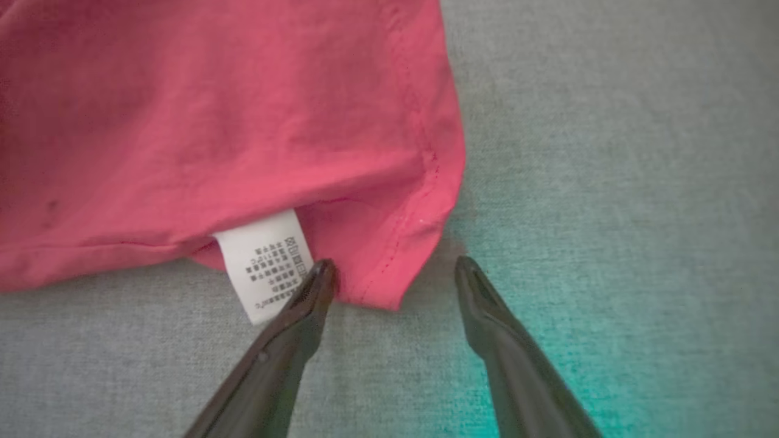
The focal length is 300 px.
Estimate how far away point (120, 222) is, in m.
0.100
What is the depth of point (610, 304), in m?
0.091
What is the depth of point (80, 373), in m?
0.104
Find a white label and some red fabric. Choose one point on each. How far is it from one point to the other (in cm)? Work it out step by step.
White label: at (269, 262), depth ≈ 9.7 cm
Red fabric: at (204, 113), depth ≈ 10.1 cm
Difference across the image ≈ 5.6 cm
Depth difference = 10.1 - 9.7 = 0.4 cm
Distance = √(difference across the image² + depth difference²) = √(5.6² + 0.4²) = 5.6 cm
